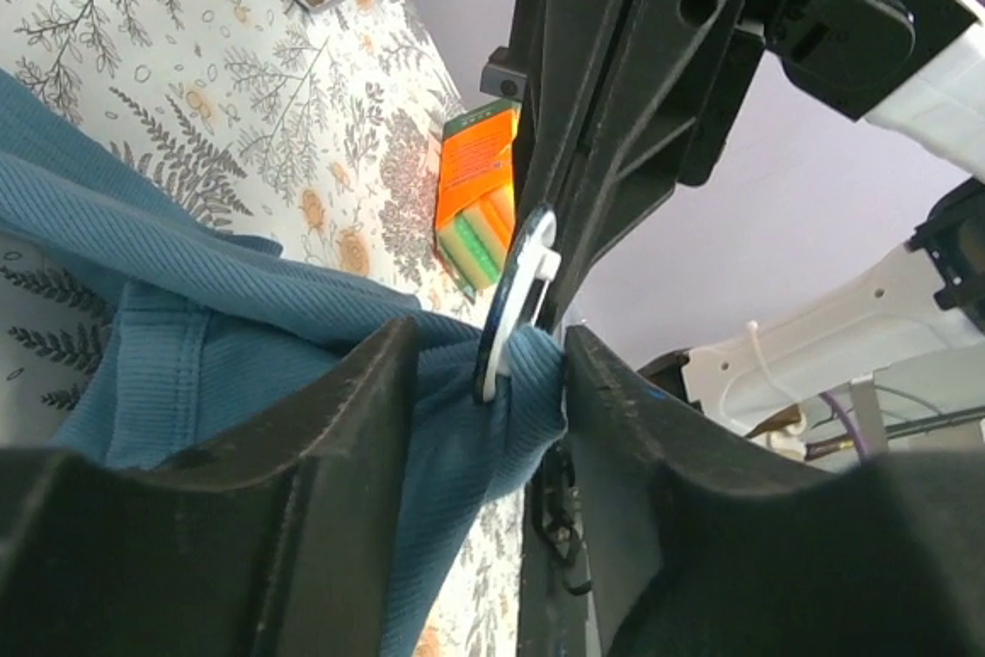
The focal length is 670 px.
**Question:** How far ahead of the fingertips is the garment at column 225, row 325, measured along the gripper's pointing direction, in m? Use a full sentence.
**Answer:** The along-axis distance from the fingertips to the garment at column 225, row 325 works out to 0.015 meters.

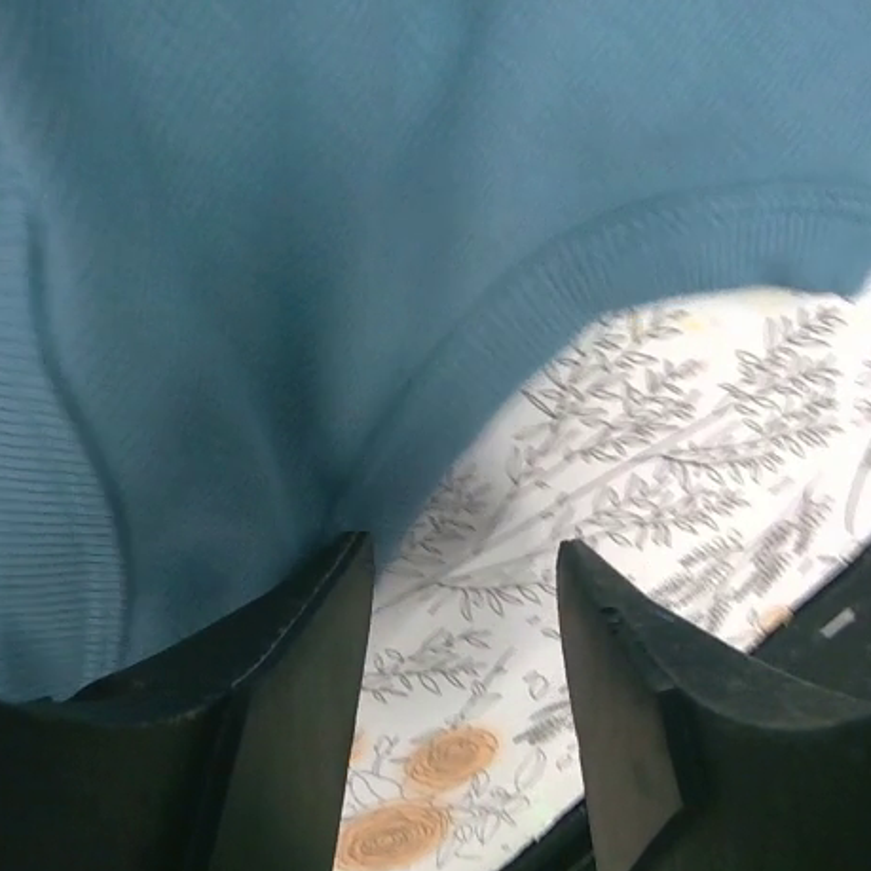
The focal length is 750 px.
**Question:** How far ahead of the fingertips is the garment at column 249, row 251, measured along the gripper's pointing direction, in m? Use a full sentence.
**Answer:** The along-axis distance from the fingertips to the garment at column 249, row 251 works out to 0.016 meters.

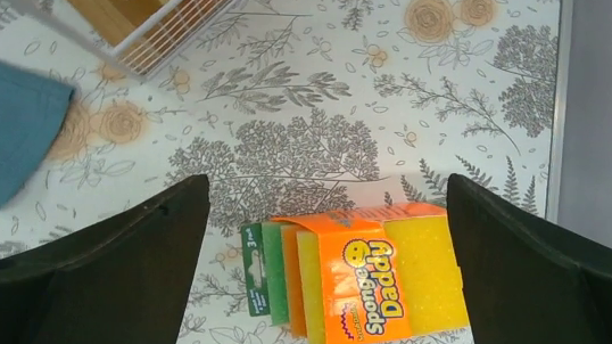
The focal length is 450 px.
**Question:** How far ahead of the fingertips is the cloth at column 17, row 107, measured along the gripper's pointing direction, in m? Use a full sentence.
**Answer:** The along-axis distance from the fingertips to the cloth at column 17, row 107 works out to 0.116 meters.

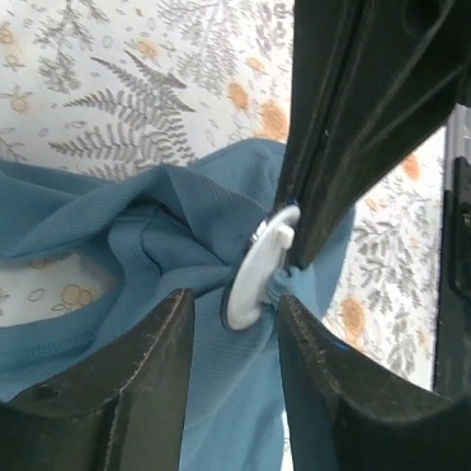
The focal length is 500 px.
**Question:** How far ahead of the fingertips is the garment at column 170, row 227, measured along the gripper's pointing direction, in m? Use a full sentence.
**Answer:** The along-axis distance from the fingertips to the garment at column 170, row 227 works out to 0.086 meters.

